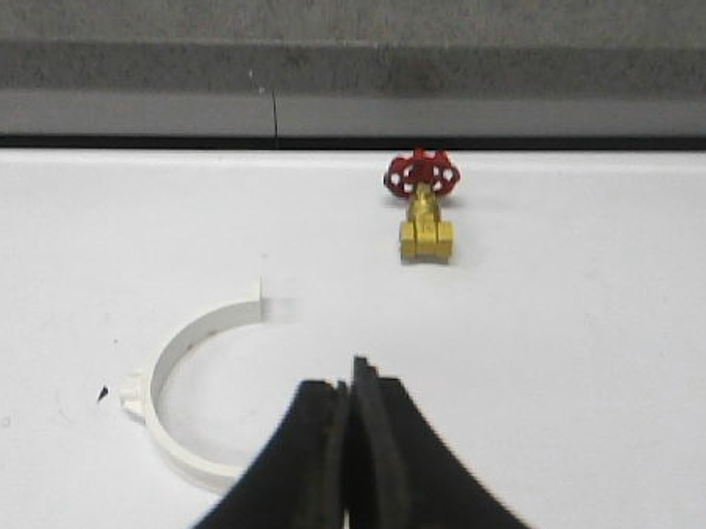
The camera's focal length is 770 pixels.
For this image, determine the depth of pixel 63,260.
0.504 metres
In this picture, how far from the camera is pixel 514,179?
0.565 metres
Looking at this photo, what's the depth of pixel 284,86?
0.547 metres
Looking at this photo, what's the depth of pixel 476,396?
0.431 metres
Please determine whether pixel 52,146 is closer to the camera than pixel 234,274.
no
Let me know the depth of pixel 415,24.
0.538 metres
